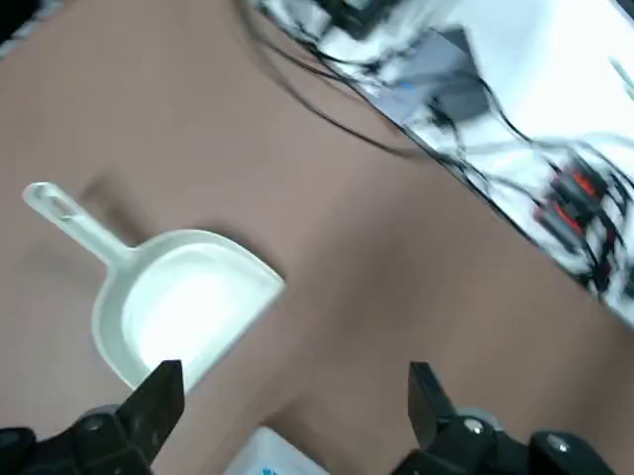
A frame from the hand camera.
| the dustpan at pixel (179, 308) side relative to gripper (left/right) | left |
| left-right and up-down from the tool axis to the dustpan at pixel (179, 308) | left 190 millimeters, down 87 millimeters |
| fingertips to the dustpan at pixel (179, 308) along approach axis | 363 millimeters |
